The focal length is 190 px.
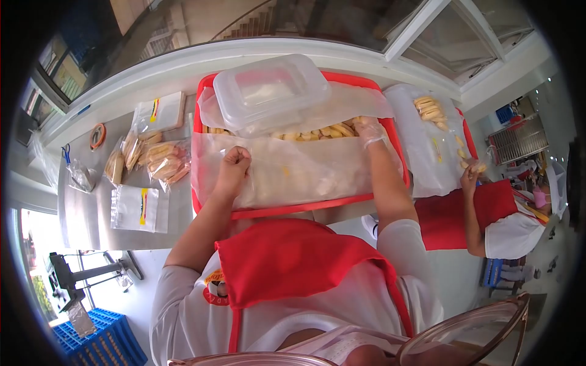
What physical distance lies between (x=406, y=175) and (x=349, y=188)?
0.730 ft

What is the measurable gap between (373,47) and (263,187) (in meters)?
0.71

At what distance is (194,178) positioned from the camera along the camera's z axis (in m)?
0.38

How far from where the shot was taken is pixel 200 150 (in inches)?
15.97

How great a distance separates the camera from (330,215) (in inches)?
26.59

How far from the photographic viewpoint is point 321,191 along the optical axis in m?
0.46

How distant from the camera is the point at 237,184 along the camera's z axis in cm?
36.4

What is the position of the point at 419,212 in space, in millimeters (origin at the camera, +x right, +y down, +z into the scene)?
(576, 130, 736)

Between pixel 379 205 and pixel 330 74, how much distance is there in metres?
0.47

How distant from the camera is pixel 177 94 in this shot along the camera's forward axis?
18.81 inches

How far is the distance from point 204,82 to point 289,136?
30.7 cm

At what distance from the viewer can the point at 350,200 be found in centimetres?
46.2

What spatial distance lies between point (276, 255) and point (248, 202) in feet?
0.66

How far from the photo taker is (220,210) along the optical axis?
1.087ft

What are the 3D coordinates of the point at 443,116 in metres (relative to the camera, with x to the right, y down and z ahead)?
(0.637, -0.296, 0.589)

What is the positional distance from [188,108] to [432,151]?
88.3 cm

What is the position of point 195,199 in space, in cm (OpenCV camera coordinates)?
(-22.8, 3.3, 37.5)

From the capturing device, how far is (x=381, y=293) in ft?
0.64
